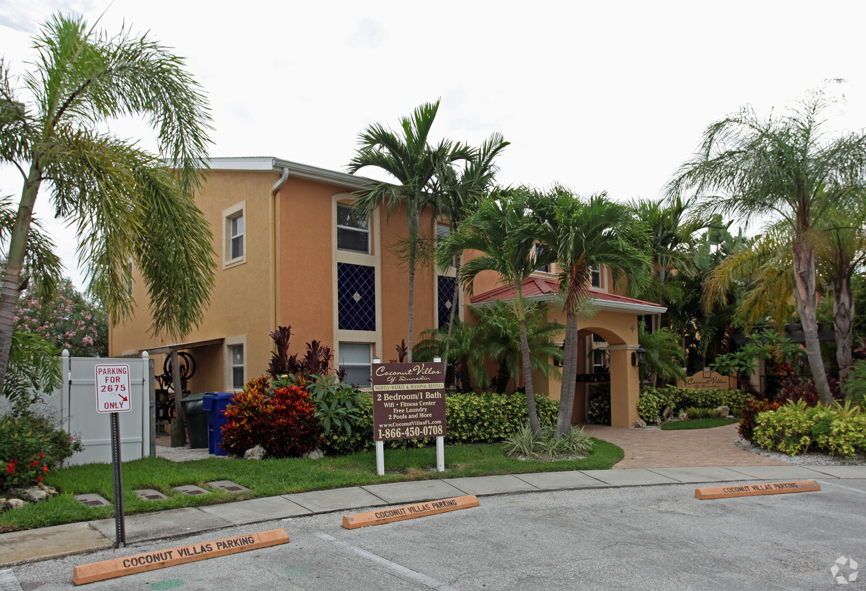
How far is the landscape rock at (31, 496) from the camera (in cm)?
749.6
